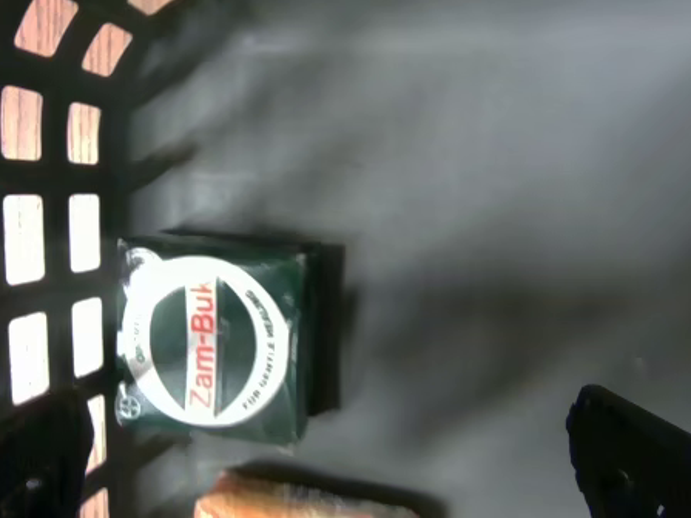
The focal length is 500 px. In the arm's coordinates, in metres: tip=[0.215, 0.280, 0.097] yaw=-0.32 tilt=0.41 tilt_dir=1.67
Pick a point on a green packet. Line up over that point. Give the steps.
Green packet: pixel (216, 302)
Going straight down, the gripper lands at: (362, 321)
Offset right in the picture ≈ -0.044 m
Offset up in the picture ≈ 0.009 m
Picture right, in the arm's axes = (cos(yaw), sin(yaw)) = (cos(-0.32), sin(-0.32)) = (0.949, -0.315)
Picture up, in the arm's axes = (-sin(yaw), cos(yaw)) = (0.315, 0.949)
Move = offset right × picture right + offset up × picture up = -0.044 × (0.949, -0.315) + 0.009 × (0.315, 0.949) = (-0.039, 0.022) m
Goal = tip + move = (0.215, 0.280) + (-0.039, 0.022) = (0.176, 0.302) m
Length of the move = √((-0.039)² + 0.022²) = 0.045 m
Lined up to begin with (within 0.02 m)? 0.045 ≥ 0.02, so no
